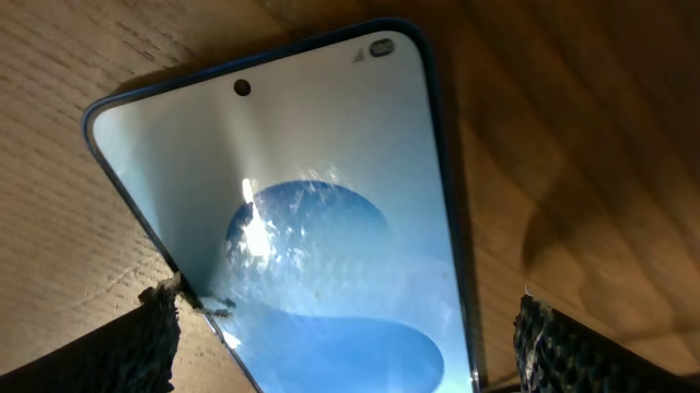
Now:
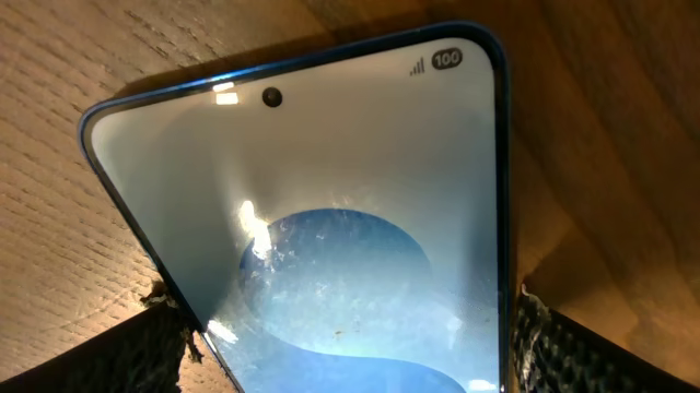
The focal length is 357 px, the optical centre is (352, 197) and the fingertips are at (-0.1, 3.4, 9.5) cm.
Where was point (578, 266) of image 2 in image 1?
[527, 228]
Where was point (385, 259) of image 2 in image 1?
[352, 224]
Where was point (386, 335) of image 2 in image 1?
[359, 295]
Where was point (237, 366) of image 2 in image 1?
[231, 332]
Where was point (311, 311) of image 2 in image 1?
[291, 276]
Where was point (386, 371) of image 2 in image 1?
[363, 328]
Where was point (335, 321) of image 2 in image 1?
[314, 284]
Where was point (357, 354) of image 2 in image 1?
[335, 314]
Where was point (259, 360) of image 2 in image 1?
[251, 326]
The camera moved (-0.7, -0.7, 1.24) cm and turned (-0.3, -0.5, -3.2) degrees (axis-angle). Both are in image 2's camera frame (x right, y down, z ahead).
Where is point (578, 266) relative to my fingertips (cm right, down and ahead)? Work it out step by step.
Same point in image 1: (527, 228)
Lens distortion: small
Corrected for the turn = (527, 228) rotated by (0.3, 0.5, 3.2) degrees = (529, 236)
Shift in x = 529 − 578 = -49 px
Pixels from centre = 529 − 352 = 177 px
Depth = (focal length × move right − pixels from centre × move ahead) / shift = (357 × (-0.7) − 177 × 1.24) / (-49) = (-249.9 − 219.48) / (-49) = -469.38 / (-49) = 9.6 cm
Right of the camera = (x − centre x) × depth / focal length = (578 − 352) × 9.6 / 357 = 6.1 cm
Down from the camera = (y − centre y) × depth / focal length = (266 − 197) × 9.6 / 357 = 1.9 cm
From the fingertips = (right, down, depth) − fingertips = (6.1, 1.9, 9.6) − (-0.1, 3.4, 9.5) = (6.2, -1.5, 0.1) cm
Would closing now pinch that exact spot? no
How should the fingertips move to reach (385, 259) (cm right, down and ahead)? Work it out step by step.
Same point in image 1: (352, 224)
Lens distortion: small
Corrected for the turn = (352, 224) rotated by (0.3, 0.5, 3.2) degrees = (354, 222)
Shift in y = 222 − 259 = -37 px
Pixels from centre = 222 − 197 = 25 px
Depth = (focal length × move down − pixels from centre × move ahead) / shift = (357 × (-0.7) − 25 × 1.24) / (-37) = (-249.9 − 31) / (-37) = -280.9 / (-37) = 7.6 cm
Right of the camera = (x − centre x) × depth / focal length = (385 − 352) × 7.6 / 357 = 0.7 cm
Down from the camera = (y − centre y) × depth / focal length = (259 − 197) × 7.6 / 357 = 1.3 cm
From the fingertips = (right, down, depth) − fingertips = (0.7, 1.3, 7.6) − (-0.1, 3.4, 9.5) = (0.8, -2.1, -1.9) cm
Would closing now pinch that exact spot? no
